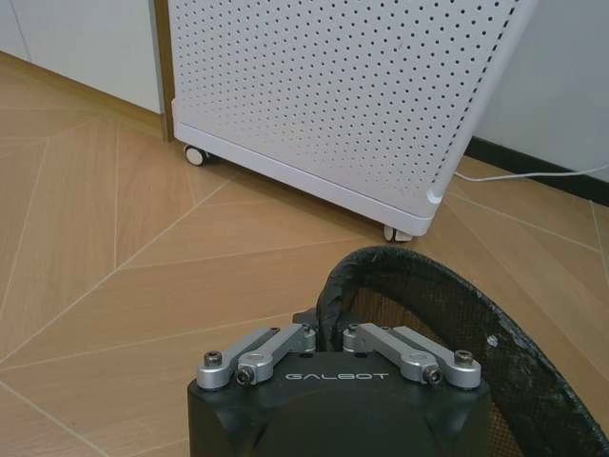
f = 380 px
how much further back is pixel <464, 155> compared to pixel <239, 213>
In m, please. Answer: 0.336 m
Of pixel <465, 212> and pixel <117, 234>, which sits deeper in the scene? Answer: pixel <465, 212>
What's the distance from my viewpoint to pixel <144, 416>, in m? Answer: 0.448 m
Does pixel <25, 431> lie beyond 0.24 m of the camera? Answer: yes
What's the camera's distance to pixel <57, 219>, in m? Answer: 0.658 m
